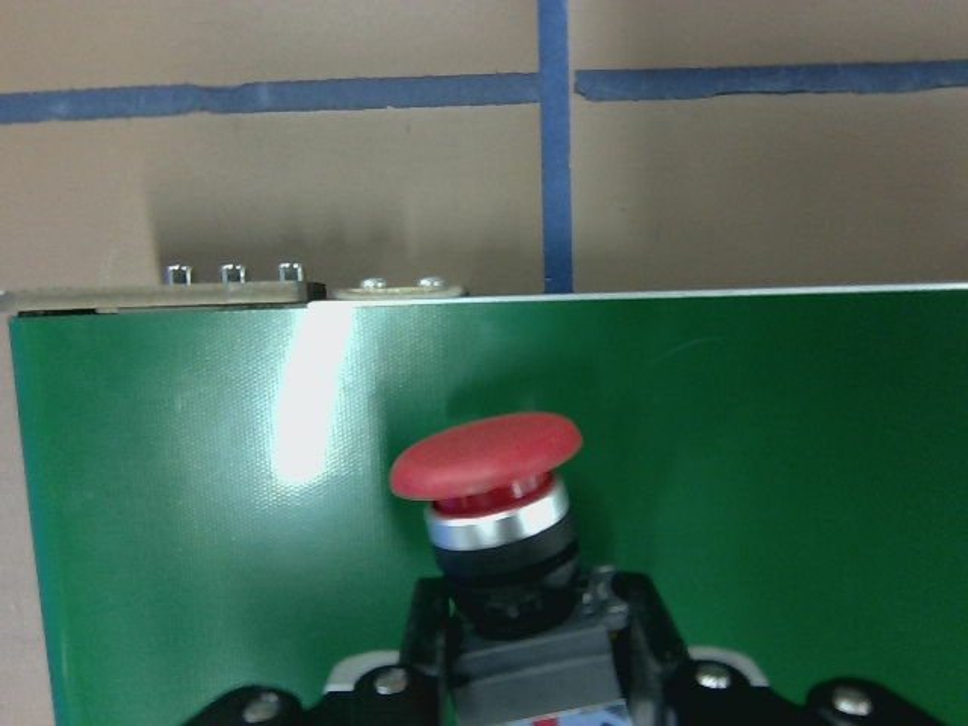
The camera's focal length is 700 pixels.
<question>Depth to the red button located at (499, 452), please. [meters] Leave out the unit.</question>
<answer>0.150</answer>
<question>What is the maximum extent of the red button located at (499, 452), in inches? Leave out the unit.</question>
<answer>1.7</answer>
